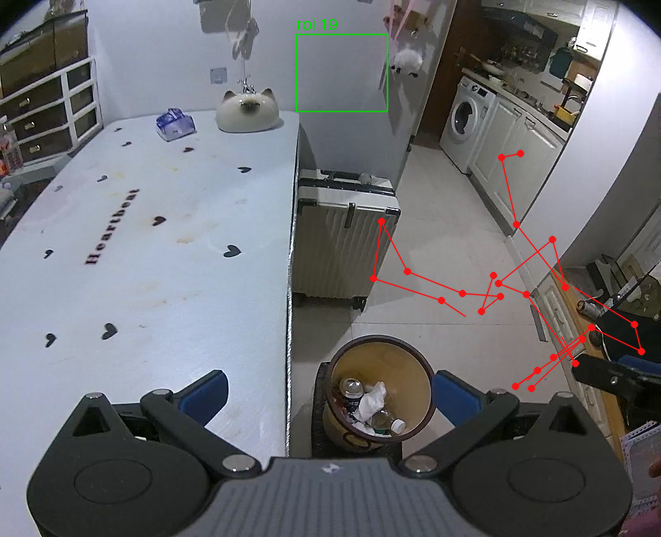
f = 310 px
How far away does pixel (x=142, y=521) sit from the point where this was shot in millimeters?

37mm

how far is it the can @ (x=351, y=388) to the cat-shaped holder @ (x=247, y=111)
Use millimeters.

766mm

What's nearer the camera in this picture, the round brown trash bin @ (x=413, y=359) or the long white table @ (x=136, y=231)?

the long white table

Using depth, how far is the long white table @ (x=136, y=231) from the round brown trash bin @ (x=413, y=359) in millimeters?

638mm

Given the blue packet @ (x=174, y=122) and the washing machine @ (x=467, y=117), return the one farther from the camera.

the washing machine

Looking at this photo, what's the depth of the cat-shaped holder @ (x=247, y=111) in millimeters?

678mm

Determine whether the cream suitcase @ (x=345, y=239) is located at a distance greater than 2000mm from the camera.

nope

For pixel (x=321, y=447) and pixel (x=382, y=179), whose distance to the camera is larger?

pixel (x=382, y=179)

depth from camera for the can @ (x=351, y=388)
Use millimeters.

735mm

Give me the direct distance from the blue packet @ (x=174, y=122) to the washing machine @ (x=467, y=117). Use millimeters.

2586mm

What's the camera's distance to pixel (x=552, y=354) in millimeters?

1367mm

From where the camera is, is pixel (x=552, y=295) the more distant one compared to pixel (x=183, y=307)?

yep

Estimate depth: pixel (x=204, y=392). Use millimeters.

114mm

